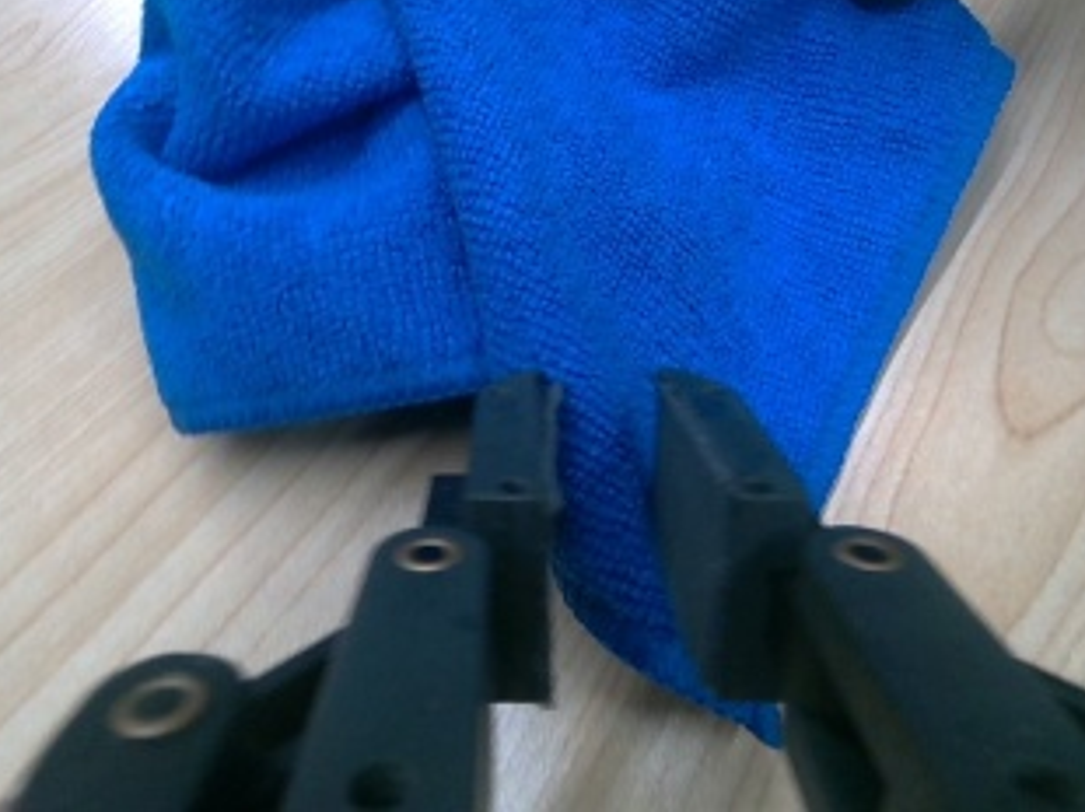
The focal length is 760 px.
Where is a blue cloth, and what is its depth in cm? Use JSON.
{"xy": [596, 176], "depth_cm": 11.2}
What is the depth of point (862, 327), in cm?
12.4
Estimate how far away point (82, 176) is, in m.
0.190
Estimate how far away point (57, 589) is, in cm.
13.3
